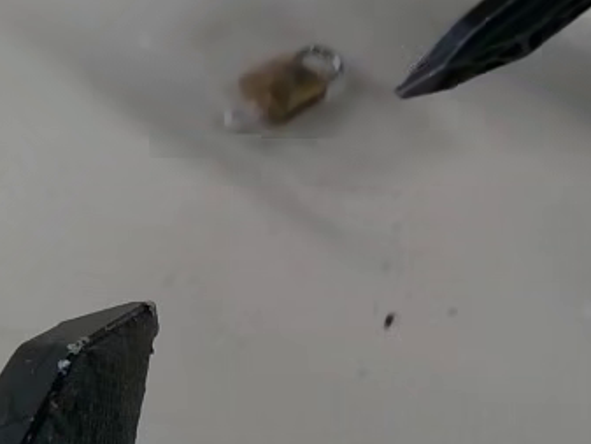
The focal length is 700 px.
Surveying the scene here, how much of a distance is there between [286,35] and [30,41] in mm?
89

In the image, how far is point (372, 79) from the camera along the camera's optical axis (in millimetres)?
254

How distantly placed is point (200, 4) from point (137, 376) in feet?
0.64

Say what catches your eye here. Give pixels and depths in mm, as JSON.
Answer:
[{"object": "padlock", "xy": [286, 88], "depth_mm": 246}]

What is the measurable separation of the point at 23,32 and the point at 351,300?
148mm

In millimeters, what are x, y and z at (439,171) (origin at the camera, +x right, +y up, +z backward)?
(49, 17, -234)

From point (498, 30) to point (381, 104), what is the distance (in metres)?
0.06

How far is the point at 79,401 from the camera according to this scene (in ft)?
0.24

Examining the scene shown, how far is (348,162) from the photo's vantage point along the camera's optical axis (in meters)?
0.23

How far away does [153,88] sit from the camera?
0.774ft

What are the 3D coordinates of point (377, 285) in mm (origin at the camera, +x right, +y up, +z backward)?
(25, -19, -205)

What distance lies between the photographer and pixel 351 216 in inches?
8.62

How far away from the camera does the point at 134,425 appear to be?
91mm

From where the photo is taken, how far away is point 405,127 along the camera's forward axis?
243mm

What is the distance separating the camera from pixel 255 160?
0.23m
